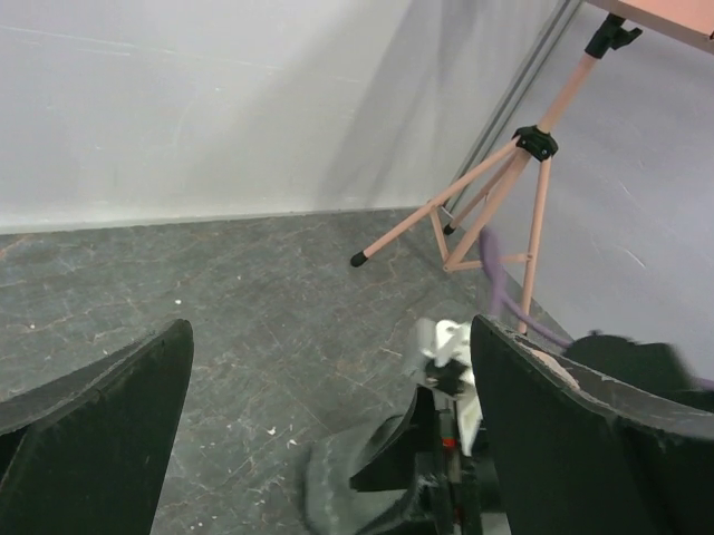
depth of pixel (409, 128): 878 mm
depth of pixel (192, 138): 654 mm
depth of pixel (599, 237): 859 mm
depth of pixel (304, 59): 667 mm
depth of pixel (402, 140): 888 mm
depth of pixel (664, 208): 779 mm
